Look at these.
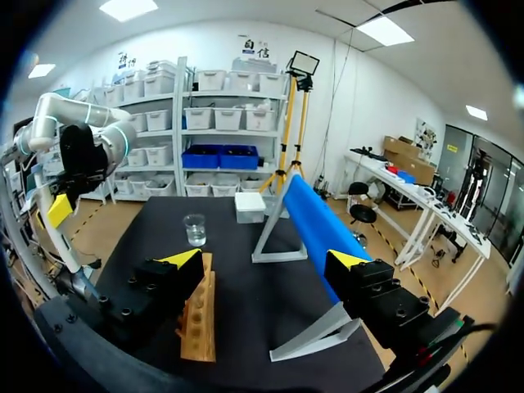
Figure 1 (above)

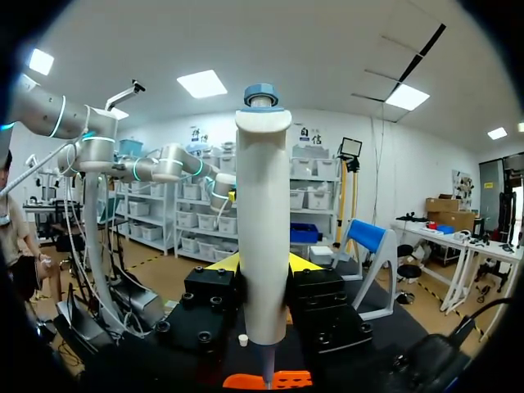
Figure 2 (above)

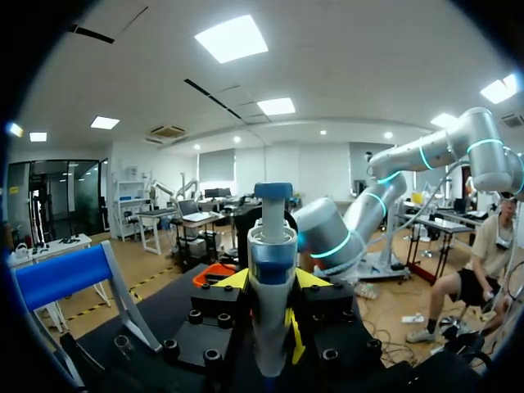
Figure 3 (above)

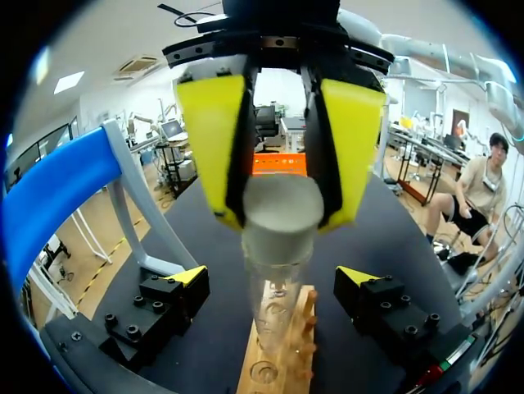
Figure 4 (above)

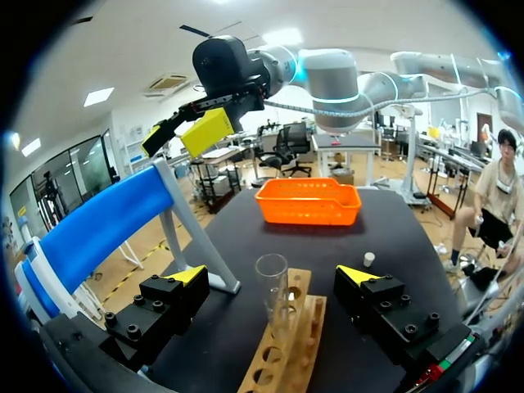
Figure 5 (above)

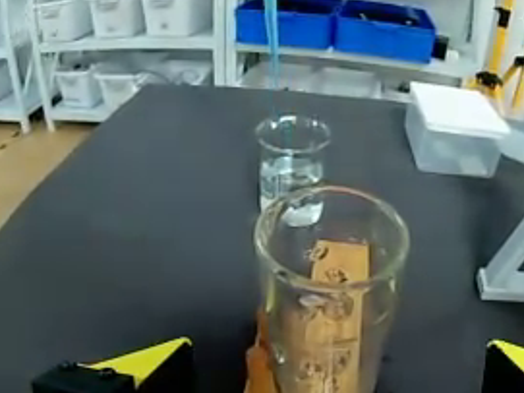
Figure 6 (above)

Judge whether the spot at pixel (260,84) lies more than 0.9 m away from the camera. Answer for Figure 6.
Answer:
yes
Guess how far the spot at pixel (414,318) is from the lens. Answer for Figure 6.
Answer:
0.28 m
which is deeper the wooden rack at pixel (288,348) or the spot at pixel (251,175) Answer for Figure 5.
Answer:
the spot at pixel (251,175)
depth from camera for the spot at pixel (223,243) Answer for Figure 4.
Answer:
0.34 m
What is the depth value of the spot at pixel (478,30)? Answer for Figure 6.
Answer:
1.79 m
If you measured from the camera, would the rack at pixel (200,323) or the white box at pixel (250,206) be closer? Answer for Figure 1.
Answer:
the rack
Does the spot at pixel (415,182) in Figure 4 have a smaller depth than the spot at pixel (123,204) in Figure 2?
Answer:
yes
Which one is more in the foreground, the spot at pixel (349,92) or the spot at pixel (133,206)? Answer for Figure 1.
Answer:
the spot at pixel (133,206)
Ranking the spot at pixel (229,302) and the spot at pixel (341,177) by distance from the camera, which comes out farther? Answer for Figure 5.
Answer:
the spot at pixel (341,177)
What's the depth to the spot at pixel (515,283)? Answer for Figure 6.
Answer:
0.28 m
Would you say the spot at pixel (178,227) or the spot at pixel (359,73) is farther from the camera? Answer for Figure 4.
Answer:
the spot at pixel (178,227)
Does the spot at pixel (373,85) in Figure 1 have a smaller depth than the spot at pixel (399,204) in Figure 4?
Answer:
no
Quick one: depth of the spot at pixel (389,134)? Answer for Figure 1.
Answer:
2.59 m
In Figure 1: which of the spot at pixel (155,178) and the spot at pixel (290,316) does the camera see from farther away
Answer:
the spot at pixel (155,178)
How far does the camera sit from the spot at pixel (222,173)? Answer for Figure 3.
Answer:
5.84 m
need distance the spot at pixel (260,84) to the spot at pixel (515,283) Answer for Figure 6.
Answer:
1.81 m
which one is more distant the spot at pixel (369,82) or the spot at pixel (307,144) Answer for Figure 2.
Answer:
the spot at pixel (307,144)
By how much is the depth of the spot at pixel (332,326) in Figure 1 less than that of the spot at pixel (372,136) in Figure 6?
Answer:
0.38 m
